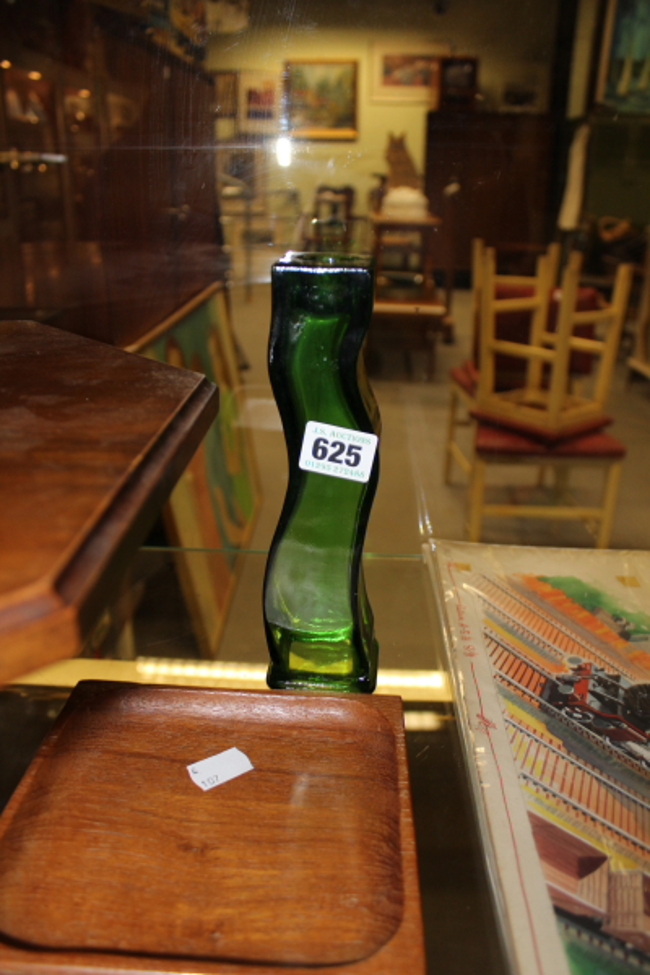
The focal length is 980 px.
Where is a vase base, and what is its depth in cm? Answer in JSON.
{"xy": [319, 681], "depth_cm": 60.4}
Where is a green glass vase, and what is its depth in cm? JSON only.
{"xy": [322, 476], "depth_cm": 57.4}
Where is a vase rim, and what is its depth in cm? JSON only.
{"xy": [325, 260], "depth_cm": 54.9}
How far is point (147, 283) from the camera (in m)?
0.786
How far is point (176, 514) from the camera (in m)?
0.824
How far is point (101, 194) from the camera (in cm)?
75.5
